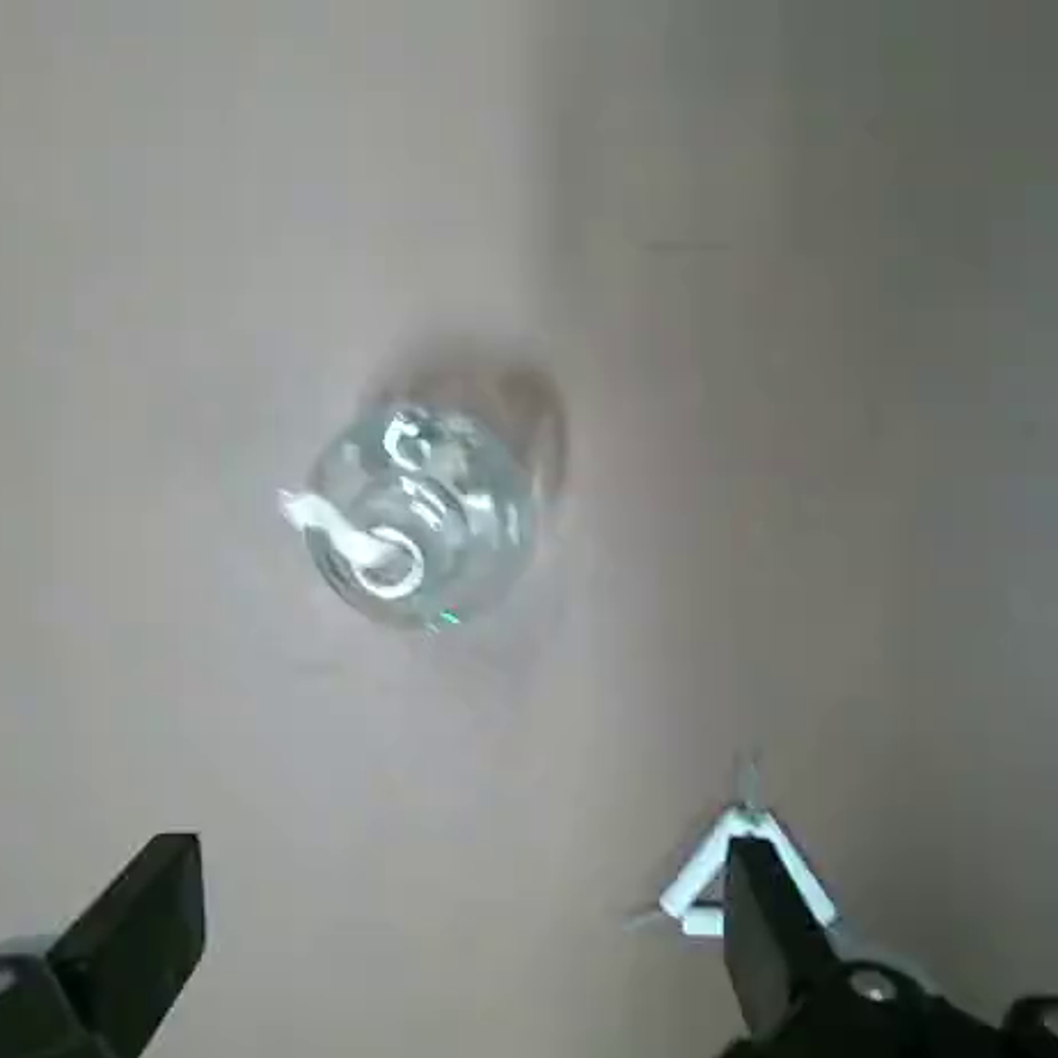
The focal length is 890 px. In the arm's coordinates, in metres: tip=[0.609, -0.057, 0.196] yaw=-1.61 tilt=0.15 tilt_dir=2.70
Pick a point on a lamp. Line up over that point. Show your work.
Lamp: at (417, 516)
Going straight down, the gripper lands at: (535, 557)
Gap right in the image ≈ -0.033 m
Gap up in the image ≈ 0.031 m
Image right, in the arm's axes = (cos(yaw), sin(yaw)) = (cos(-1.61), sin(-1.61)) = (-0.039, -0.999)
Image up, in the arm's axes = (-sin(yaw), cos(yaw)) = (0.999, -0.039)
Move = gap right * image right + gap up * image up = -0.033 * (-0.039, -0.999) + 0.031 * (0.999, -0.039) = (0.032, 0.032) m
Goal = tip + move = (0.609, -0.057) + (0.032, 0.032) = (0.641, -0.025) m
Distance to move = sqrt(0.032^2 + 0.032^2) = 0.045 m
Already lined up (within 0.02 m)? 0.045 >= 0.02, so no
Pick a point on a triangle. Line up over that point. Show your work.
Triangle: at (697, 871)
Going straight down, the gripper lands at: (535, 557)
Gap right in the image ≈ 0.069 m
Gap up in the image ≈ -0.140 m
Image right, in the arm's axes = (cos(yaw), sin(yaw)) = (cos(-1.61), sin(-1.61)) = (-0.039, -0.999)
Image up, in the arm's axes = (-sin(yaw), cos(yaw)) = (0.999, -0.039)
Move = gap right * image right + gap up * image up = 0.069 * (-0.039, -0.999) + (-0.140) * (0.999, -0.039) = (-0.143, -0.063) m
Goal = tip + move = (0.609, -0.057) + (-0.143, -0.063) = (0.466, -0.120) m
Distance to move = sqrt((-0.143)^2 + (-0.063)^2) = 0.156 m
Already lined up (within 0.02 m)? 0.156 >= 0.02, so no
